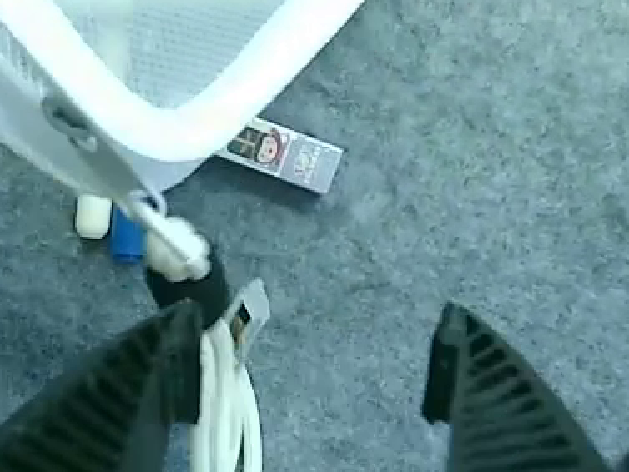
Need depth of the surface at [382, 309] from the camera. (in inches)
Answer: Around 10.2 inches
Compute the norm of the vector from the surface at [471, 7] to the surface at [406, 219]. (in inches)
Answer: Around 3.1 inches
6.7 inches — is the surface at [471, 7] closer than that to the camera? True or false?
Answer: False
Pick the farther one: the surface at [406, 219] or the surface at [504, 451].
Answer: The surface at [406, 219]
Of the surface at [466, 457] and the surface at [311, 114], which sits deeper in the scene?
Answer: The surface at [311, 114]
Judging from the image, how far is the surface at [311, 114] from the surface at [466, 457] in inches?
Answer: Around 6.9 inches
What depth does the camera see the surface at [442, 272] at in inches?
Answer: Around 10.3 inches
